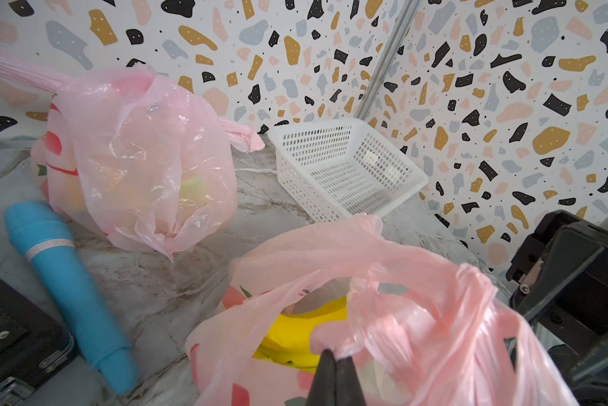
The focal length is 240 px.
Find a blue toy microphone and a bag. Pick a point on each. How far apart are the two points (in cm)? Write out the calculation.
Blue toy microphone: at (51, 264), depth ~ 25.4 cm
Bag: at (132, 155), depth ~ 24.6 cm
Gap across the image ~ 14.0 cm
Depth gap = 25.4 - 24.6 = 0.8 cm
Total distance = sqrt(gap across the image**2 + depth gap**2) = sqrt(14.0**2 + 0.8**2) = 14.0 cm
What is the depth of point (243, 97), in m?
0.559
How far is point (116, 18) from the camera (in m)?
0.351
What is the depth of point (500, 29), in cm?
58.0
